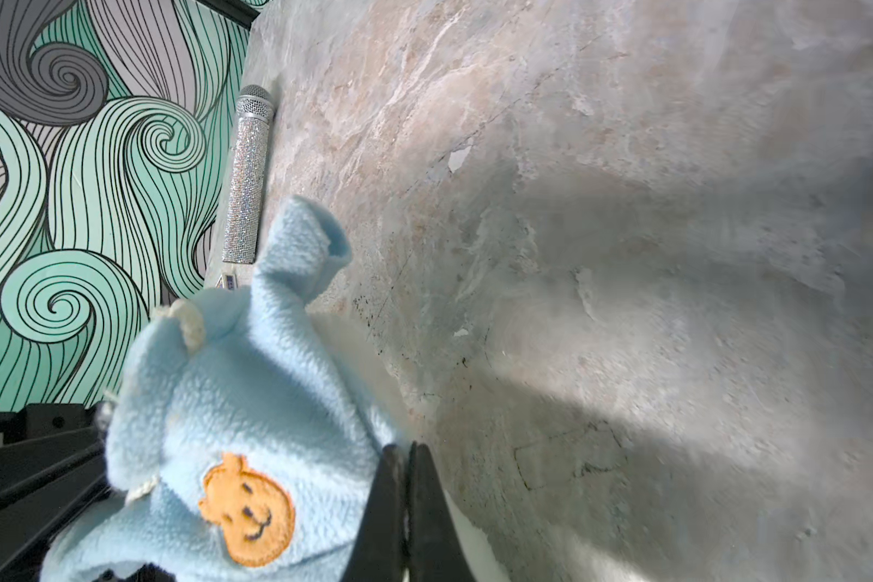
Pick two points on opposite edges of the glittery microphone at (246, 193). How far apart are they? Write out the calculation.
Physical span: about 22.6 cm
Opposite edges: (240, 263), (257, 85)
Span in pixels = sqrt((257 - 240)^2 + (263 - 85)^2) = 179 px
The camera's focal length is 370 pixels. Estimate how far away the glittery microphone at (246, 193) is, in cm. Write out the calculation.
Depth = focal length * physical span / span in pixels = 370 * 22.6 / 179 = 46.7 cm
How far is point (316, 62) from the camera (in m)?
0.453
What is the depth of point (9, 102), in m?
0.523
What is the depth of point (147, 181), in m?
0.637
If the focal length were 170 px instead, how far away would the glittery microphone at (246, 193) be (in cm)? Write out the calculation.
Depth = focal length * physical span / span in pixels = 170 * 22.6 / 179 = 21.5 cm
